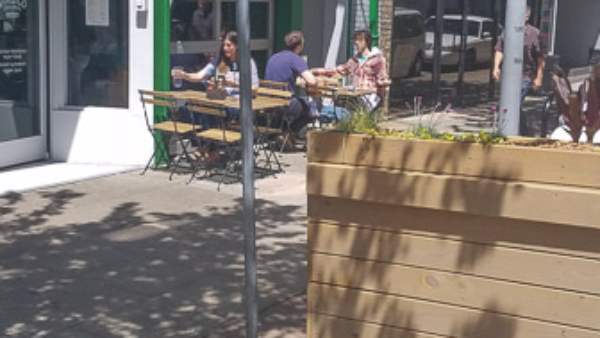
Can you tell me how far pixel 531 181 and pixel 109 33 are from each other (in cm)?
650

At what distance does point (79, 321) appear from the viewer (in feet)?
18.0

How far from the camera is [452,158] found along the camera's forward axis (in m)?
4.06

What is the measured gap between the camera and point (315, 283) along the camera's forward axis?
4.58 m

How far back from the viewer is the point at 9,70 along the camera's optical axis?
9314 millimetres

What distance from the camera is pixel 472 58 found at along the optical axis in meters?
16.3

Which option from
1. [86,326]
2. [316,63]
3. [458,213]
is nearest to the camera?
[458,213]

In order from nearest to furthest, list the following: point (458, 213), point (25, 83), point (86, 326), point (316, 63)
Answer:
1. point (458, 213)
2. point (86, 326)
3. point (25, 83)
4. point (316, 63)

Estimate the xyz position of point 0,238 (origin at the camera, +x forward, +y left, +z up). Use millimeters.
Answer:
(7033, 2096, -483)

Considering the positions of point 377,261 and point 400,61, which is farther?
point 400,61

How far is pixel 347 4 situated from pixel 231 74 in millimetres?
3065

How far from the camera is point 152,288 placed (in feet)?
19.9

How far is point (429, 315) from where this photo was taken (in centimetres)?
428

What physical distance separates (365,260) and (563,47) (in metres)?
22.7

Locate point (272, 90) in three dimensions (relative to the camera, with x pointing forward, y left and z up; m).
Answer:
(10.28, 0.29, 0.83)

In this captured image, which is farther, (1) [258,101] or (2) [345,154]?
(1) [258,101]

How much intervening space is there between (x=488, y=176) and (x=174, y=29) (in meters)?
6.85

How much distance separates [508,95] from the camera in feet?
26.9

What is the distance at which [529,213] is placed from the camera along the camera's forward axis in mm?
3896

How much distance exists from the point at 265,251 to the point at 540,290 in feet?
10.9

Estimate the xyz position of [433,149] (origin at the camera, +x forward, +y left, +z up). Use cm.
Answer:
(414, -57, 8)

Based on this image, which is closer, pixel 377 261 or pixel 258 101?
pixel 377 261

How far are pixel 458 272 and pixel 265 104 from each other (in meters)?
5.56
